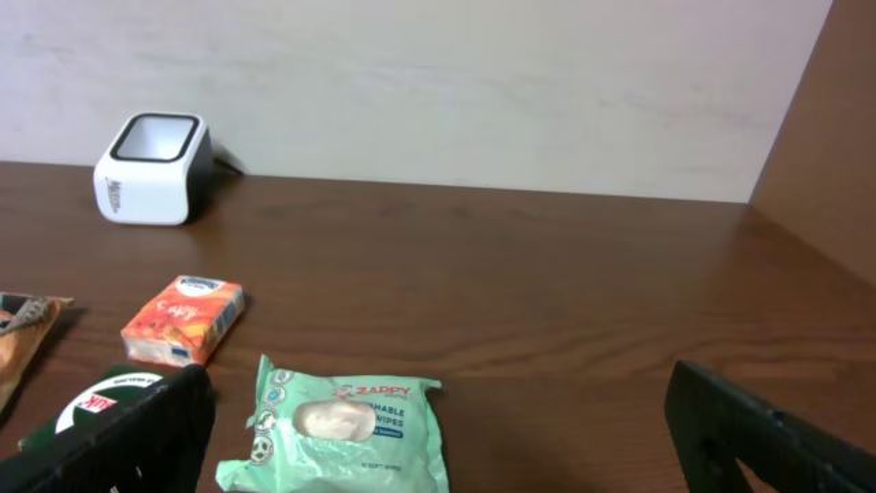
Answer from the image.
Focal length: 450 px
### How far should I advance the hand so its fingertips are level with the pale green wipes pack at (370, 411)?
Something like 112 mm.

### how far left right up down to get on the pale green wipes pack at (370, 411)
36 mm left and 114 mm down, then it's aligned.

